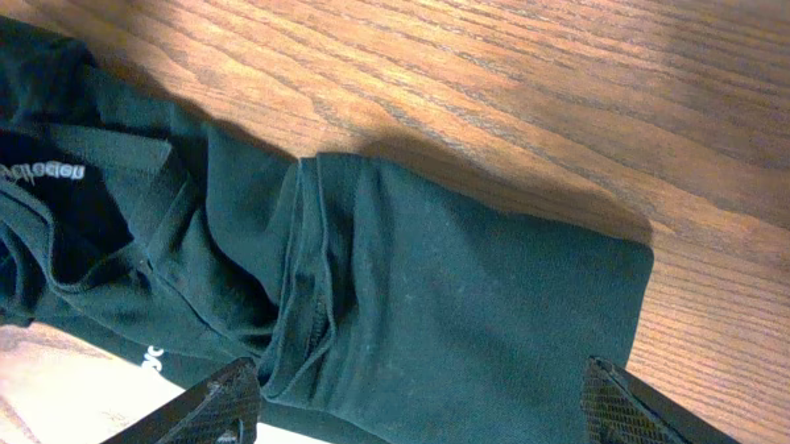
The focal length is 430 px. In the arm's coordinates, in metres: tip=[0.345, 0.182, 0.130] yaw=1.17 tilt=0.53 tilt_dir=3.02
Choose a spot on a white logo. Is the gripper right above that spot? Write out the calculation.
White logo: pixel (24, 171)
Where the gripper would land: (454, 328)
Error right in the picture ~ -0.233 m
Error up in the picture ~ 0.079 m
Picture right, in the arm's axes = (cos(yaw), sin(yaw)) = (cos(1.17), sin(1.17)) = (0.390, 0.921)
Picture up, in the arm's axes = (-sin(yaw), cos(yaw)) = (-0.921, 0.390)
Move = error right * picture right + error up * picture up = -0.233 * (0.390, 0.921) + 0.079 * (-0.921, 0.390) = (-0.164, -0.184) m
New position = tip + move = (0.345, 0.182) + (-0.164, -0.184) = (0.181, -0.002) m
Distance to move = sqrt((-0.164)**2 + (-0.184)**2) = 0.246 m
Lined up (within 0.02 m)? 0.246 >= 0.02, so no
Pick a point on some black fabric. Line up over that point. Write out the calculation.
Black fabric: pixel (420, 308)
Where the gripper would land: (454, 328)
Error right in the picture ~ -0.016 m
Error up in the picture ~ 0.010 m
Picture right, in the arm's axes = (cos(yaw), sin(yaw)) = (cos(1.17), sin(1.17)) = (0.390, 0.921)
Picture up, in the arm's axes = (-sin(yaw), cos(yaw)) = (-0.921, 0.390)
Move = error right * picture right + error up * picture up = -0.016 * (0.390, 0.921) + 0.010 * (-0.921, 0.390) = (-0.015, -0.011) m
New position = tip + move = (0.345, 0.182) + (-0.015, -0.011) = (0.330, 0.171) m
Distance to move = sqrt((-0.015)**2 + (-0.011)**2) = 0.019 m
Lined up before the move (within 0.02 m)? 0.019 < 0.02, so yes
